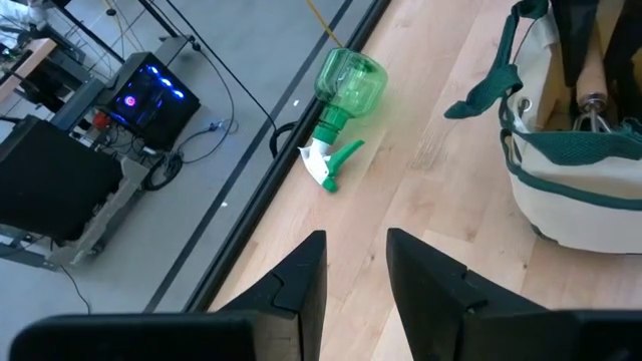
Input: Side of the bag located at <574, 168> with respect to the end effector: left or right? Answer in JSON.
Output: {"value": "right"}
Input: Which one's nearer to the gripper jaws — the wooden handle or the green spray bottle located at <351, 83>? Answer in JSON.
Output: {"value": "wooden handle"}
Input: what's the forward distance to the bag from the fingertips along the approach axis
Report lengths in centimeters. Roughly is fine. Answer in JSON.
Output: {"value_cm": 9}
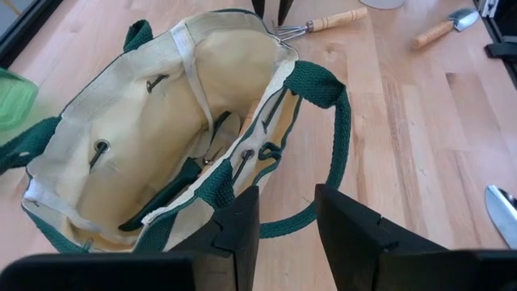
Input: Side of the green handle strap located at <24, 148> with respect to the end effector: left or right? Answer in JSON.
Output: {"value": "left"}
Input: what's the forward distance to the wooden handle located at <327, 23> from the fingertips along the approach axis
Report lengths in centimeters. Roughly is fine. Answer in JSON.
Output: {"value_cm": 36}
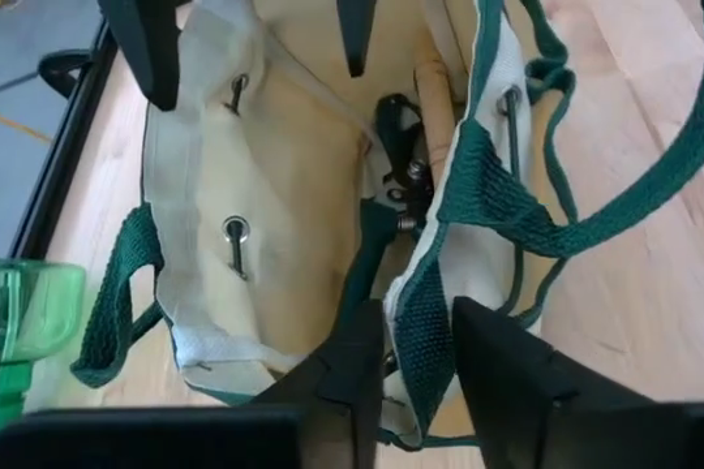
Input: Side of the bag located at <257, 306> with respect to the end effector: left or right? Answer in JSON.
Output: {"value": "left"}
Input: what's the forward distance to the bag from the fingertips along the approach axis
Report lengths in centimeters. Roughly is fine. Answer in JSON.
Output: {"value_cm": 4}
